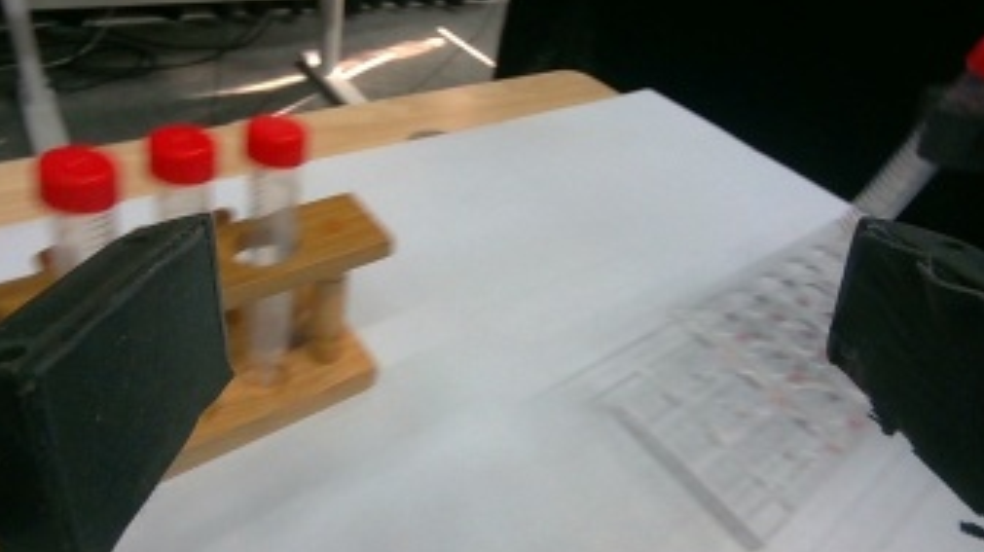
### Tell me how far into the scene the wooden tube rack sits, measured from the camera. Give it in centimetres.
approx. 27.4 cm

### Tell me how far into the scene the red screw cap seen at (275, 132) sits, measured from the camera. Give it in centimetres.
approx. 20.2 cm

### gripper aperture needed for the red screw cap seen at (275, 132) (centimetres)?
approx. 1.7 cm

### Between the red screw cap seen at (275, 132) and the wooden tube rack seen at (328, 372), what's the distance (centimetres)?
approx. 11.9 cm

